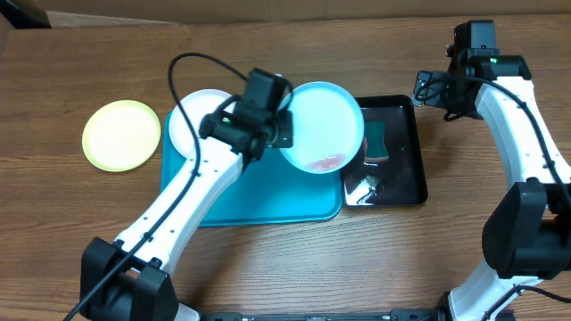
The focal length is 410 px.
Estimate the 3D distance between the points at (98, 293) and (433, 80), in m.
0.648
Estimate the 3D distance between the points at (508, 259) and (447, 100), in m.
0.345
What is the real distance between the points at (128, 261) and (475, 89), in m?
0.514
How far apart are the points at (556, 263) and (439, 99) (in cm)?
37.2
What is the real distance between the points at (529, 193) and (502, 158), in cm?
9.8
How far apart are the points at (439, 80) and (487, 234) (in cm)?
34.4
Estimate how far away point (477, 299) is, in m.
0.593
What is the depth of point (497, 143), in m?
0.545
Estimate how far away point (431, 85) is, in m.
0.763
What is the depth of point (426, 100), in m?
0.763
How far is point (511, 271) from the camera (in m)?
0.490
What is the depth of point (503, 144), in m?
0.526
